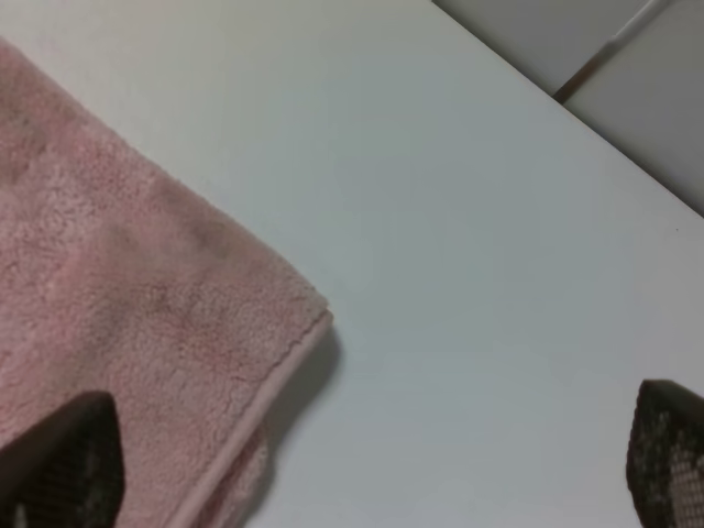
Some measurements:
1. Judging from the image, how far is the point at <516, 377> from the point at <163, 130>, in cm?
17.7 cm
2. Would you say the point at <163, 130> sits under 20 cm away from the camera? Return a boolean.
False
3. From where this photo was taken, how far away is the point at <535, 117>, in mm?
336 mm
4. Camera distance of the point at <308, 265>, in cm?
26.9 cm
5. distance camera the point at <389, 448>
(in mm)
257 mm
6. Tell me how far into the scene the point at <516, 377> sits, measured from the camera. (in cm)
28.4 cm
